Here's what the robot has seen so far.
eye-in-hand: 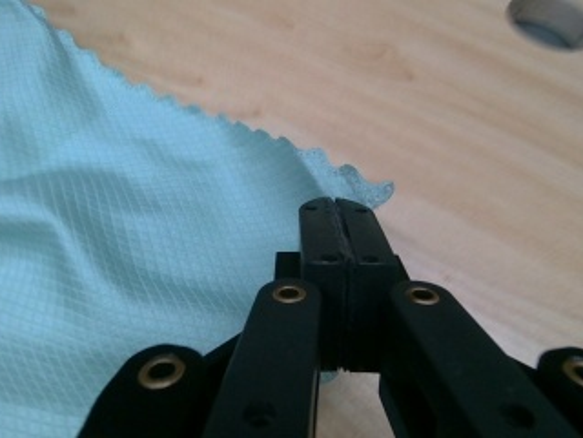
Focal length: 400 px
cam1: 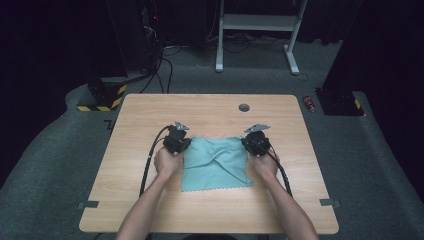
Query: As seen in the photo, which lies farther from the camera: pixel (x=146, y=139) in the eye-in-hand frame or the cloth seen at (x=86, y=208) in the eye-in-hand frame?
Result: pixel (x=146, y=139) in the eye-in-hand frame
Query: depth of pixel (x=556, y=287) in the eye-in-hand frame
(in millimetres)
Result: 142mm
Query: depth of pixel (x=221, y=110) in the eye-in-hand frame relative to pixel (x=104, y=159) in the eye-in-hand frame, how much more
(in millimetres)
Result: 26mm
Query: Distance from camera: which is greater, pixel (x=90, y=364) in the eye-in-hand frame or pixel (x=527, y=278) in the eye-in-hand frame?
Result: pixel (x=527, y=278) in the eye-in-hand frame
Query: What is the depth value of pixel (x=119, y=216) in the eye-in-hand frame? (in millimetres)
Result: 130mm
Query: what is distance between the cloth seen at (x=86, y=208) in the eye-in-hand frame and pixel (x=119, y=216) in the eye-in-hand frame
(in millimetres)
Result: 10mm
